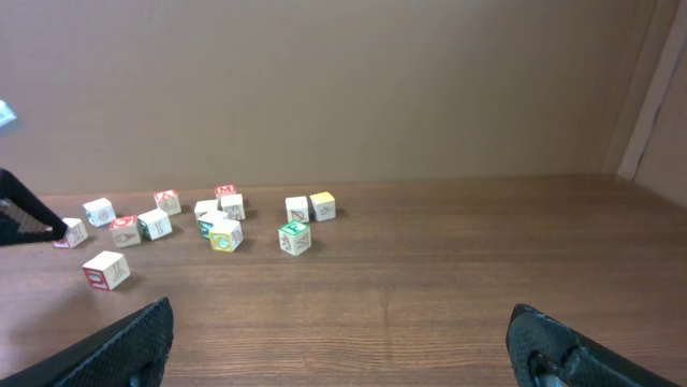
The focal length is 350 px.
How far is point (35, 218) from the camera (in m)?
0.301
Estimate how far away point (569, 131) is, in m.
0.614
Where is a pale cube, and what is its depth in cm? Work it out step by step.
Position in the image: (77, 234)
Edge pixels: (70, 218), (70, 247)
Apparent size = 247 - 218 = 29 px
Real size ~ 4.0 cm
Distance from the camera = focal length * real size / apparent size = 350 * 4.0 / 29 = 48.3 cm
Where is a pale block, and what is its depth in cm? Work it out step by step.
Position in the image: (105, 269)
Edge pixels: (97, 256), (117, 285)
Apparent size = sqrt((117 - 97)**2 + (285 - 256)**2) = 35 px
Real size ~ 4.0 cm
Distance from the camera = focal length * real size / apparent size = 350 * 4.0 / 35 = 40.0 cm
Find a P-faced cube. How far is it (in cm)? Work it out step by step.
Position in the image: (99, 208)
Edge pixels: (95, 200), (104, 224)
Apparent size = sqrt((104 - 95)**2 + (224 - 200)**2) = 26 px
Real size ~ 3.8 cm
Distance from the camera = focal length * real size / apparent size = 350 * 3.8 / 26 = 51.2 cm
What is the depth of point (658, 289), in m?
0.369
